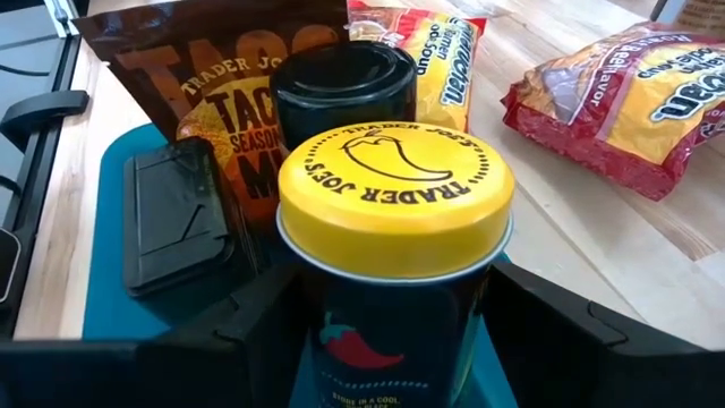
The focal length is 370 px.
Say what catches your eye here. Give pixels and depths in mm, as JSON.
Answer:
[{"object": "brown taco seasoning packet", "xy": [216, 68], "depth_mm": 119}, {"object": "black lid", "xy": [342, 77], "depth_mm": 106}, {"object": "round yellow lid", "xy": [395, 201], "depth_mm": 67}]

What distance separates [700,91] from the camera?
6.56 inches

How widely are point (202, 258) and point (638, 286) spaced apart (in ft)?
0.62

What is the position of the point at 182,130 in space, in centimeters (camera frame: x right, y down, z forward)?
(-6.6, -2.7, 13.4)

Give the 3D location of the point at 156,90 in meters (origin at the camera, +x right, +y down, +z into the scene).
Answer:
(-0.069, -0.039, 0.122)

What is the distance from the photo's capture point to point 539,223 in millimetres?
198

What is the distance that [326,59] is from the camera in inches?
4.47

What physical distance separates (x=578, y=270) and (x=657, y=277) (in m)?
0.04

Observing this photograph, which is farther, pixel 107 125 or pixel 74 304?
pixel 107 125

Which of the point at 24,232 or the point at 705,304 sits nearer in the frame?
the point at 705,304

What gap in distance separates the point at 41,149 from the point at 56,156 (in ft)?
0.06

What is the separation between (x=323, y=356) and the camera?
0.09 meters

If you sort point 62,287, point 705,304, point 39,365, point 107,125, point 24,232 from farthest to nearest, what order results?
1. point 107,125
2. point 24,232
3. point 62,287
4. point 705,304
5. point 39,365

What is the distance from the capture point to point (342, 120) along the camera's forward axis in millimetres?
101

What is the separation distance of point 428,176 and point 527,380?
1.95 inches

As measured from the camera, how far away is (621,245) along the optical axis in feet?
0.61

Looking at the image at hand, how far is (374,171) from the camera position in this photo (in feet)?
0.25

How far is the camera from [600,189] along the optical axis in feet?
0.69
